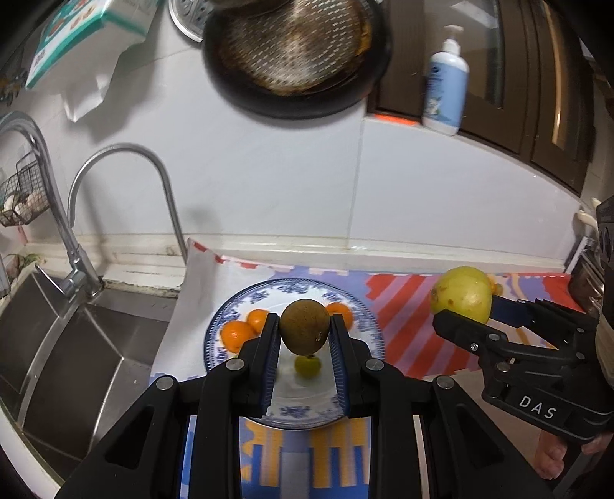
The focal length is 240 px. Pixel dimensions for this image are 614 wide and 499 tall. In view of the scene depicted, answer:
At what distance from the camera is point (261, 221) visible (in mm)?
354

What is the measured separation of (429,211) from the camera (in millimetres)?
331

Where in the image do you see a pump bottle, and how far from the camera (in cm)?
[445,85], 21.5 cm

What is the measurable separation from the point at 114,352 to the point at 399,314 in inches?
17.54

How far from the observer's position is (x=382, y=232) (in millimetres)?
359

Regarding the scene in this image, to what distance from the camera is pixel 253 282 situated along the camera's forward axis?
0.346 m

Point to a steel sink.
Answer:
[57,346]

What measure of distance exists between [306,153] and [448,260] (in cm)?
30.1

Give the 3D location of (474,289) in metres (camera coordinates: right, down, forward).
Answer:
(0.108, 0.018, 0.121)

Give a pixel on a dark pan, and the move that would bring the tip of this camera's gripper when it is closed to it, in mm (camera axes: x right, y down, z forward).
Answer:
(295, 58), offset (-8, -246, 48)

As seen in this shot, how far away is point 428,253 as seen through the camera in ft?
1.227

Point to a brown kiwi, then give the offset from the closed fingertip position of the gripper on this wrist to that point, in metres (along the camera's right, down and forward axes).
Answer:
[304, 326], offset (0.000, -0.005, -0.025)

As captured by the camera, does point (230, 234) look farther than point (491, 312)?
Yes

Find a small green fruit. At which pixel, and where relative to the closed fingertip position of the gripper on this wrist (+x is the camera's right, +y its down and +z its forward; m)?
(307, 365), offset (0.004, 0.081, 0.112)

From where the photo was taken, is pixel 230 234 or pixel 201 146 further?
pixel 230 234

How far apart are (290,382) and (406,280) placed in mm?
253

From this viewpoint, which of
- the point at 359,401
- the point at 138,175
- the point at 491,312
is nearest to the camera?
the point at 359,401

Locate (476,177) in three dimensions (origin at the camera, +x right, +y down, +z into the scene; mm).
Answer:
(275, -133, 285)

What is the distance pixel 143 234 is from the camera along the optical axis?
369 mm

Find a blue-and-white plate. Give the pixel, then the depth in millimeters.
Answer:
[368, 323], 297 millimeters

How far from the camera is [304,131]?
0.269m

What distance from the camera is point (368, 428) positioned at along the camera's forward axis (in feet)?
0.634
